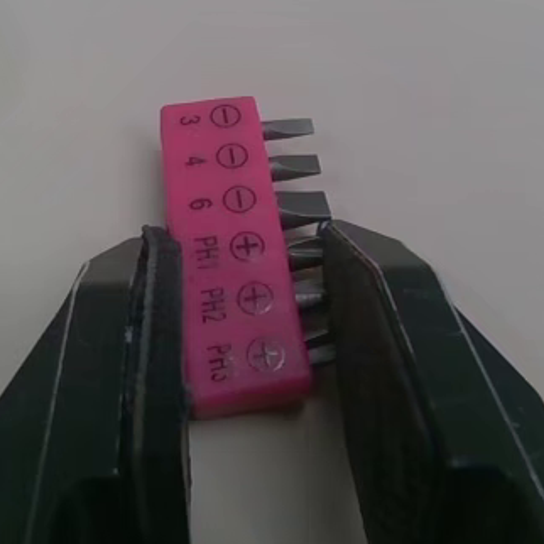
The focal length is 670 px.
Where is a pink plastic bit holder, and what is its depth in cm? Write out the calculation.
Location: (232, 252)
Edges: (197, 101), (255, 408)
Size in the image = √((255 − 197)² + (408 − 101)²) = 312 px
True size ≈ 4.7 cm
Distance = focal length × true size / size in the image = 670 × 4.7 / 312 = 10.1 cm
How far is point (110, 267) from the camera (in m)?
0.085
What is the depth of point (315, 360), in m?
0.092
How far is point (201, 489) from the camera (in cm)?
8.4
